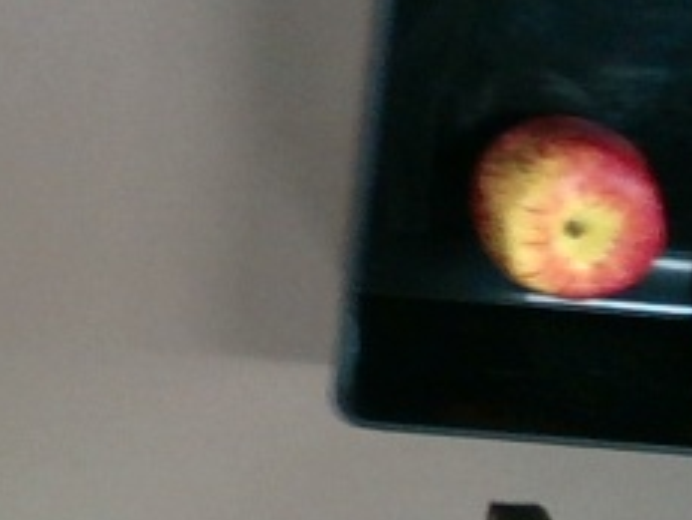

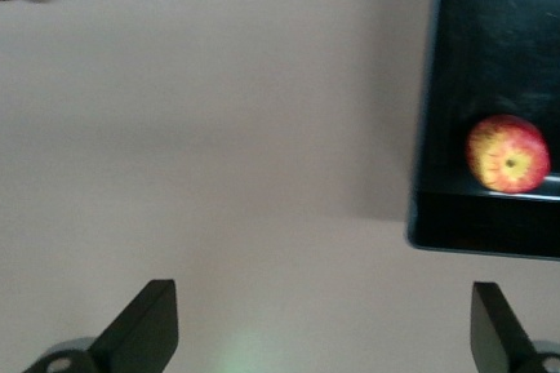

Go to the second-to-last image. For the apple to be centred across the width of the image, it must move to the left.
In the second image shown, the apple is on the right.
